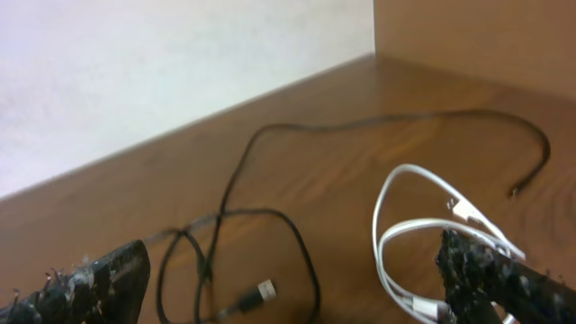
* **the spot at pixel (434, 234) camera range:** 10.7 in.
* **estimated 3D distance, the spot at pixel (289, 258) to the spot at pixel (427, 307):** 4.9 in.
* **the spot at pixel (31, 151) depth (from camera):** 19.3 in.
* **the spot at pixel (289, 258) depth beyond the spot at pixel (427, 307):** 2.7 in.
